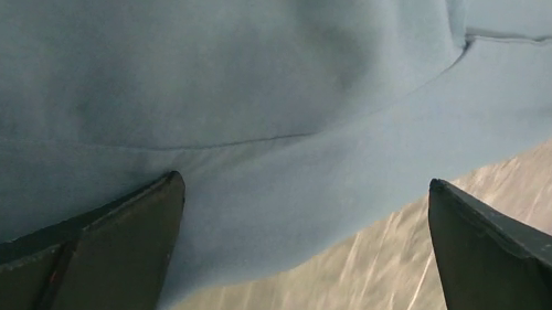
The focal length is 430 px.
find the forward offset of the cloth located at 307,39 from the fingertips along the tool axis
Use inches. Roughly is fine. 2 inches.
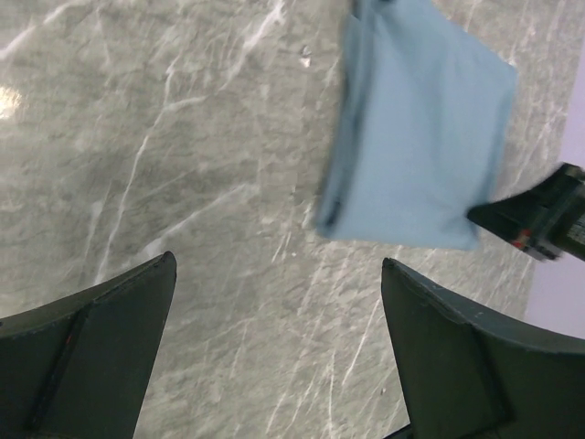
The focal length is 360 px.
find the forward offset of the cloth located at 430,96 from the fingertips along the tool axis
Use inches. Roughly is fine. 10 inches.
